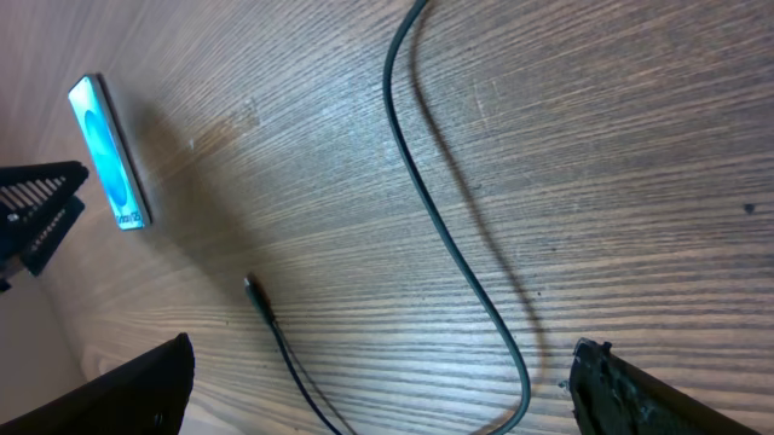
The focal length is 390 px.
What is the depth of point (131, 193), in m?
0.364
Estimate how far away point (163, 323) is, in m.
0.437
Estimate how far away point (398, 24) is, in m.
0.171
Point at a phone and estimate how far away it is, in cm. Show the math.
Position in the image: (90, 103)
Opposite edges: (81, 79), (135, 229)
Size in the image = sqrt((135 - 81)**2 + (229 - 79)**2) = 159 px
Real size ~ 14.5 cm
Depth = focal length * real size / size in the image = 390 * 14.5 / 159 = 35.6 cm
